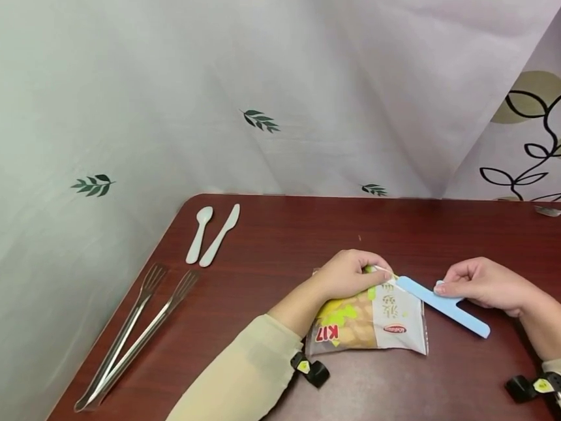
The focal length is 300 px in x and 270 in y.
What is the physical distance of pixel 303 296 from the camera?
1.465 feet

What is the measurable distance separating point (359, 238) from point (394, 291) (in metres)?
0.15

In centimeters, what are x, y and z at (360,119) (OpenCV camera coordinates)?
(12.7, -16.1, 45.9)

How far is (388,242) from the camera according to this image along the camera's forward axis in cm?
55.1

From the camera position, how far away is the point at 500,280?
38.5 centimetres

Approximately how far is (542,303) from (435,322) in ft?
0.48

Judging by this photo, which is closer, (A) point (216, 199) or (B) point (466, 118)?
(B) point (466, 118)

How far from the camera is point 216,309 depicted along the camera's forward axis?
54.4cm

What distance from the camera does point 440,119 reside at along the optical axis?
1.064 feet

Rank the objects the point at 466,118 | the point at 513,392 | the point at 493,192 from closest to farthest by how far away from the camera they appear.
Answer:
the point at 466,118 → the point at 513,392 → the point at 493,192

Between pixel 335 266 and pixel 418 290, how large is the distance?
140 mm

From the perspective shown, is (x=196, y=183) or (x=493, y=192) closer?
(x=493, y=192)

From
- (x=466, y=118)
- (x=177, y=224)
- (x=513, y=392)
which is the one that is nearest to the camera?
(x=466, y=118)

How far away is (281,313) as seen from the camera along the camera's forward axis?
0.44 metres

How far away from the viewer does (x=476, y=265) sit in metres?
0.42

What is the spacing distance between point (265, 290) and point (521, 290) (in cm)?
39.7

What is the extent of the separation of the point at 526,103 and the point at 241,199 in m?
0.58

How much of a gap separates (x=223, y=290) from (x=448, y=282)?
384 mm

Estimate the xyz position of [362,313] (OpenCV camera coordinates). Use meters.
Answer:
(0.122, 0.172, 0.442)

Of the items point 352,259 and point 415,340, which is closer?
point 415,340

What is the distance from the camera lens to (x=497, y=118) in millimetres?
410

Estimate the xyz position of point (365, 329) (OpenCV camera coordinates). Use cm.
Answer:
(12.5, 19.4, 43.1)

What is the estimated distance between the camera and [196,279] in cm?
59.4
